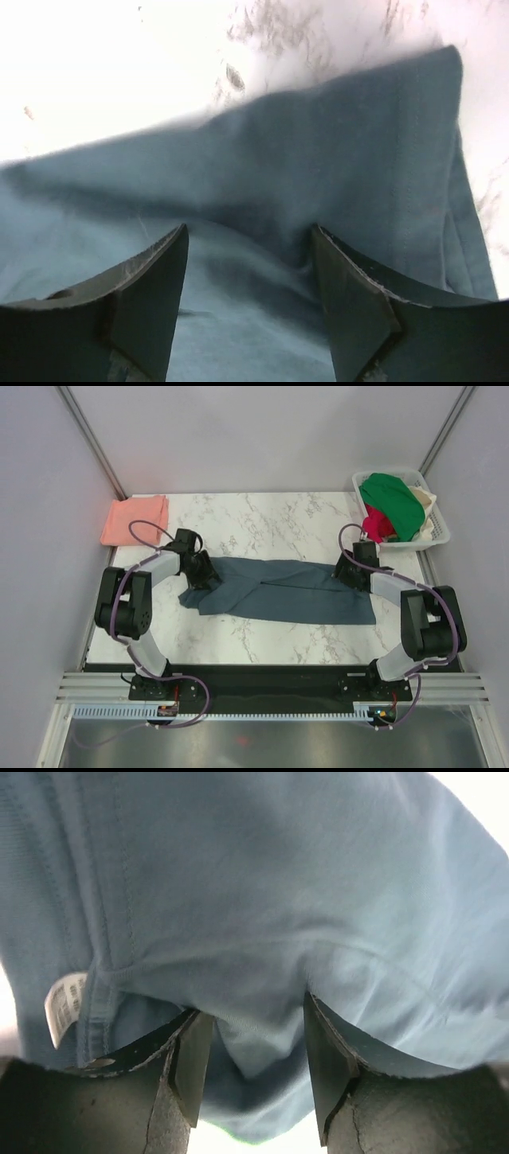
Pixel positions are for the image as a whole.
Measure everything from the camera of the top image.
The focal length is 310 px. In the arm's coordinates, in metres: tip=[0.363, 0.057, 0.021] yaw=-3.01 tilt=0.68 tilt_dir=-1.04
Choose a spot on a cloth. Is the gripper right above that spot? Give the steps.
Cloth: at (358, 159)
Going straight down, the gripper lands at: (254, 228)
Gap right in the image: about 0.047 m
Gap up in the image: about 0.037 m
Image right, in the arm's axes = (cos(yaw), sin(yaw)) = (cos(-3.01), sin(-3.01)) = (-0.991, -0.131)
Image up, in the arm's axes = (-sin(yaw), cos(yaw)) = (0.131, -0.991)
Move = gap right * image right + gap up * image up = 0.047 * (-0.991, -0.131) + 0.037 * (0.131, -0.991) = (-0.042, -0.043) m
New position = tip + move = (0.363, 0.057) + (-0.042, -0.043) = (0.321, 0.014) m
Length of the move = sqrt((-0.042)^2 + (-0.043)^2) = 0.060 m
Lined up (within 0.02 m)? 0.060 >= 0.02, so no
